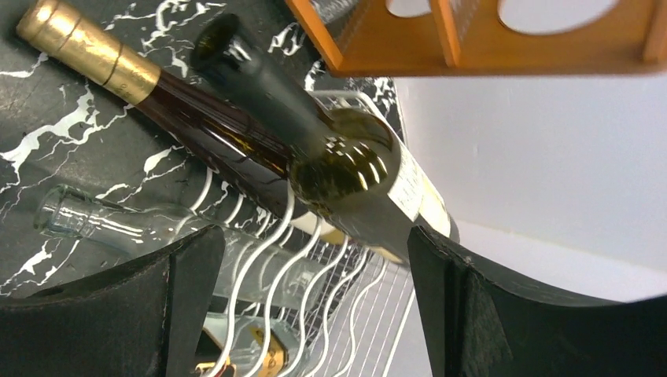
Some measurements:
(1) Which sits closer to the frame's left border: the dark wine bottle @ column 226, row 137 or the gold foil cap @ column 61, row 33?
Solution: the gold foil cap
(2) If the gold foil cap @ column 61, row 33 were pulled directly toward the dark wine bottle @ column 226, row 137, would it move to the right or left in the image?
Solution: right
